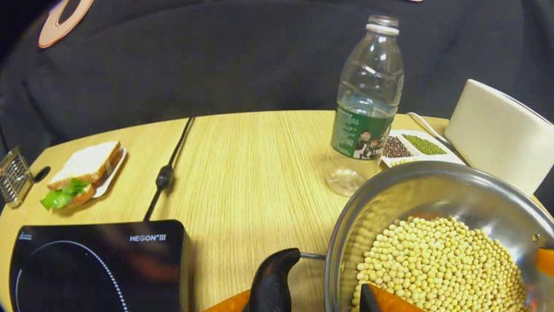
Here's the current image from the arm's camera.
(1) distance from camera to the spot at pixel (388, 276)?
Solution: 15.1 cm
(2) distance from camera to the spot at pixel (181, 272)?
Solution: 13.2 cm
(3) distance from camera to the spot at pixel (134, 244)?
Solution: 14.9 cm
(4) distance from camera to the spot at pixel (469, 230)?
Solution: 18.2 cm
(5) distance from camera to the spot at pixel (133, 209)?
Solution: 23.6 cm
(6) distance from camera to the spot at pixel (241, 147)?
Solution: 35.5 cm
